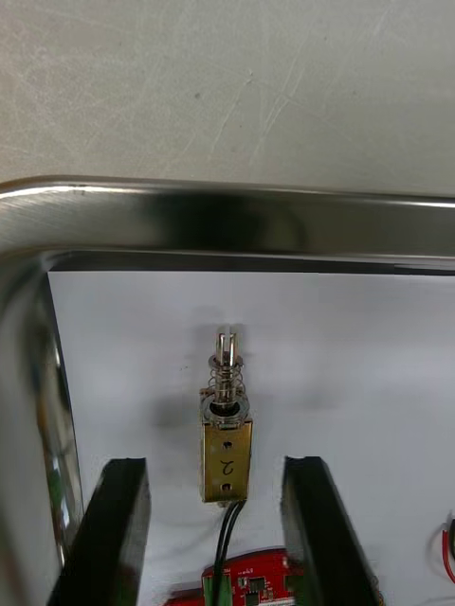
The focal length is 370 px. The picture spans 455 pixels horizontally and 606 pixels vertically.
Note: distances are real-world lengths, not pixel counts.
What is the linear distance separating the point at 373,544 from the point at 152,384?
0.12 metres

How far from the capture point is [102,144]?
0.282ft

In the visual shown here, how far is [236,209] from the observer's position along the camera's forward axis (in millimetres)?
64

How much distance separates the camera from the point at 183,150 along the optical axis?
88 mm

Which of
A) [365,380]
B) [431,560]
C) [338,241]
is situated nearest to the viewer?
[338,241]

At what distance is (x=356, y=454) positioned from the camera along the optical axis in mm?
127

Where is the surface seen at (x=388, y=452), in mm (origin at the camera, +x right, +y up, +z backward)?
(59, -55, -127)

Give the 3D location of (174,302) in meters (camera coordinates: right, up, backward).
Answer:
(-0.011, -0.002, -0.098)

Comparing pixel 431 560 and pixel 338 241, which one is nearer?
pixel 338 241

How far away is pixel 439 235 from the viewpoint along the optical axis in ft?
0.23

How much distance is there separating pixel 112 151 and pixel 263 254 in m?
0.05

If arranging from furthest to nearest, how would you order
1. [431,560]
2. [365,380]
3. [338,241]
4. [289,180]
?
[431,560], [365,380], [289,180], [338,241]

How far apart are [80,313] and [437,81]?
10.5 centimetres

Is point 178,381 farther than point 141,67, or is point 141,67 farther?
point 178,381

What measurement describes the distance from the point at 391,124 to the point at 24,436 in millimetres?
124

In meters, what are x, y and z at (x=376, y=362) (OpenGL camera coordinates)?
(0.048, -0.021, -0.113)

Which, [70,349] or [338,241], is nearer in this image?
[338,241]

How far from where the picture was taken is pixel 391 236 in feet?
0.23

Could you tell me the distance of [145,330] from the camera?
0.10 metres

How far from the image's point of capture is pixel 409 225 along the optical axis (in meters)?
0.07

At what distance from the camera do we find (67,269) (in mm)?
90

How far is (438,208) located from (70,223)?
0.07 metres
